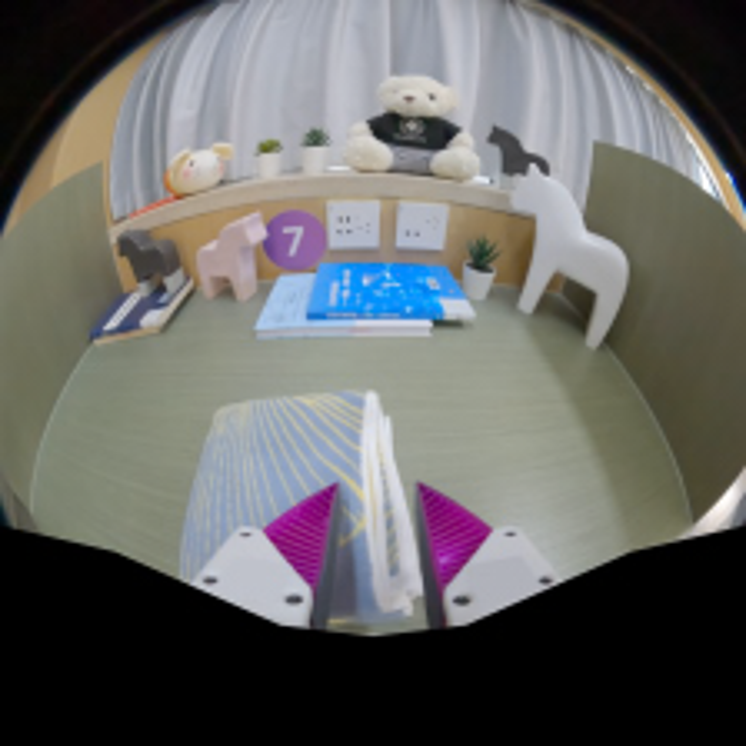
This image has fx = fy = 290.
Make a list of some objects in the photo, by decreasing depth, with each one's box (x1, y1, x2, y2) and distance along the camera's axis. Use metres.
1. small potted plant: [463, 236, 500, 300]; 0.479 m
2. purple round sign: [263, 210, 326, 270]; 0.468 m
3. white wall socket: [396, 200, 450, 250]; 0.458 m
4. white wall socket: [326, 200, 380, 250]; 0.456 m
5. small potted plant: [256, 140, 283, 180]; 0.445 m
6. blue book: [306, 263, 476, 320]; 0.433 m
7. small potted plant: [300, 127, 330, 177]; 0.421 m
8. black horse figurine: [486, 127, 550, 177]; 0.415 m
9. blue book: [253, 273, 433, 340]; 0.414 m
10. pink horse figurine: [196, 213, 266, 300]; 0.408 m
11. black horse figurine: [120, 230, 186, 296]; 0.379 m
12. plush toy: [130, 143, 233, 216]; 0.379 m
13. white horse figurine: [513, 163, 629, 350]; 0.360 m

